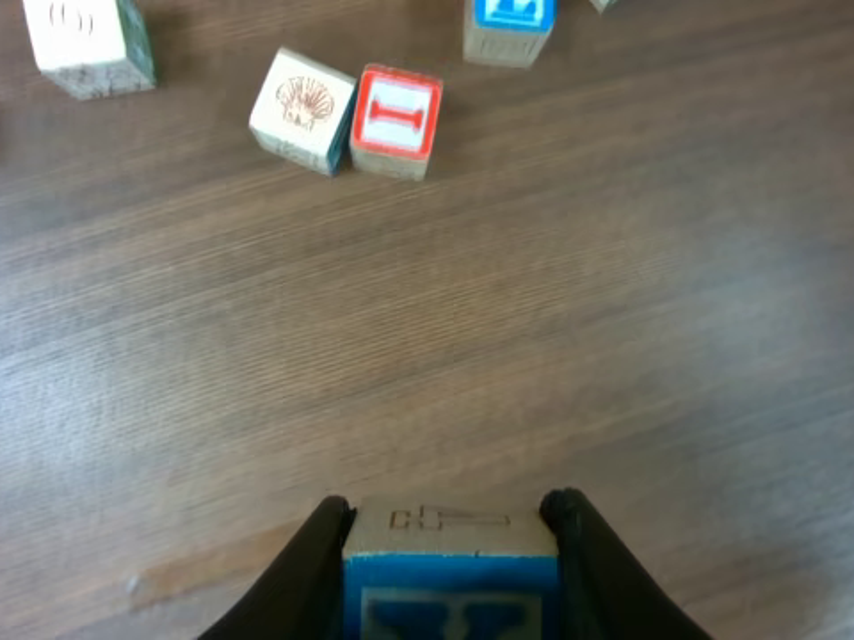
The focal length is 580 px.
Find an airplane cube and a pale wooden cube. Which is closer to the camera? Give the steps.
Airplane cube: at (88, 32), depth ≈ 20.4 cm
Pale wooden cube: at (495, 43), depth ≈ 23.2 cm
Compare the depths: 20.4 < 23.2
Closer to the camera: airplane cube
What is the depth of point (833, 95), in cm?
26.8
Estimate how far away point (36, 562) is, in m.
0.23
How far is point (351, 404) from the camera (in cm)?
24.2
